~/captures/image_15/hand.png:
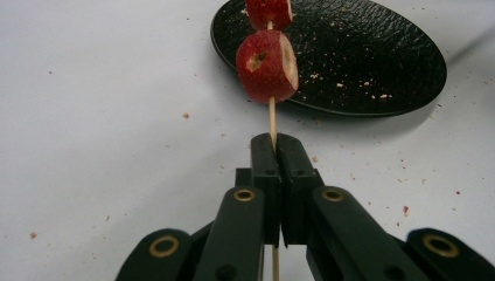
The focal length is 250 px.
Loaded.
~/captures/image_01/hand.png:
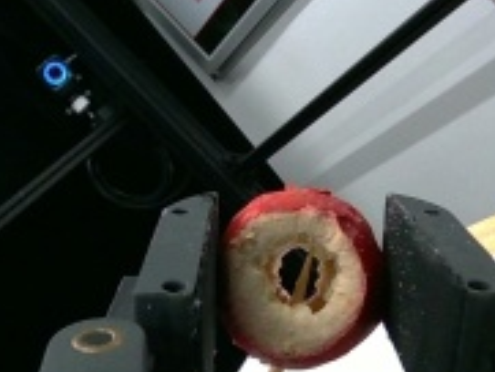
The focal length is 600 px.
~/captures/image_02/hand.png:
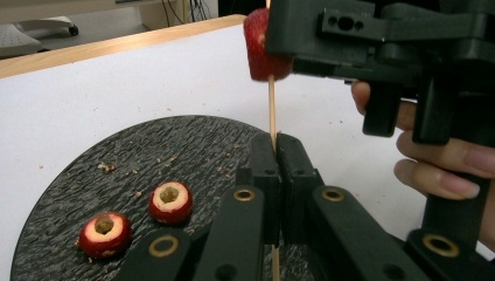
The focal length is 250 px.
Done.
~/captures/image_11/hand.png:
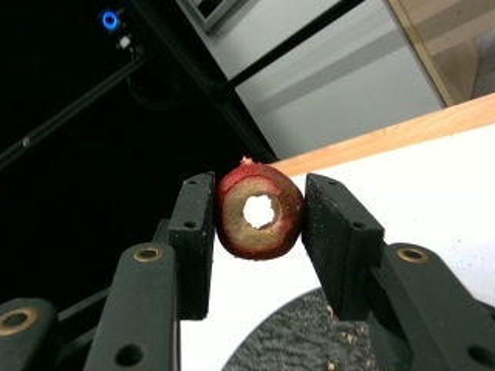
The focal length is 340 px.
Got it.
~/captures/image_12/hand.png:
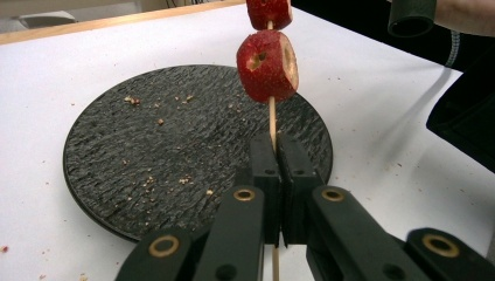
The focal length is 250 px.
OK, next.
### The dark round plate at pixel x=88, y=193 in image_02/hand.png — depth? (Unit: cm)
about 19.0 cm

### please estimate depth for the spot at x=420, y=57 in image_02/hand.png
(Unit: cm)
about 9.3 cm

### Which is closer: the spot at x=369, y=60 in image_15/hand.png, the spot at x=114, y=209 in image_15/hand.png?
the spot at x=114, y=209 in image_15/hand.png

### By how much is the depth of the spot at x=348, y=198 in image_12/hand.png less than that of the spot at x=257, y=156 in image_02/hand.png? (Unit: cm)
2.1 cm

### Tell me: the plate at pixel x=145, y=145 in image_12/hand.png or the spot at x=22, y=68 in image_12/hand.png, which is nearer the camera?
the plate at pixel x=145, y=145 in image_12/hand.png

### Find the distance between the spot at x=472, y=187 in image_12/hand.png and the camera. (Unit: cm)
about 22.2 cm

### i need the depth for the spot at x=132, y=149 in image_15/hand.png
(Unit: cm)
about 16.5 cm

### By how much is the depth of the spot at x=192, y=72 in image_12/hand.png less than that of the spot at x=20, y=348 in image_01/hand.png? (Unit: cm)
100.1 cm

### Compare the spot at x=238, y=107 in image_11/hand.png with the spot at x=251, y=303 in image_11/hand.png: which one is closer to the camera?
the spot at x=251, y=303 in image_11/hand.png

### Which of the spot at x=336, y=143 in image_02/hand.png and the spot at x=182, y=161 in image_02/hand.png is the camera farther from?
the spot at x=336, y=143 in image_02/hand.png

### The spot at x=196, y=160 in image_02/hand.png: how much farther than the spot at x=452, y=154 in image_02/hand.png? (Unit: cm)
about 11.6 cm

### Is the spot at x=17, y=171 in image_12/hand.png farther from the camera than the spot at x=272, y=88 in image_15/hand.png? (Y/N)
Y

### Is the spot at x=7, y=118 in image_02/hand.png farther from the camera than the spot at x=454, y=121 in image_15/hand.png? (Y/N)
Y

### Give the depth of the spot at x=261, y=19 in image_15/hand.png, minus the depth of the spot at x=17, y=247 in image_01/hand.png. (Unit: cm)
-123.0 cm

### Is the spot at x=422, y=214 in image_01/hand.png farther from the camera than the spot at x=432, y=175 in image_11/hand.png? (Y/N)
N

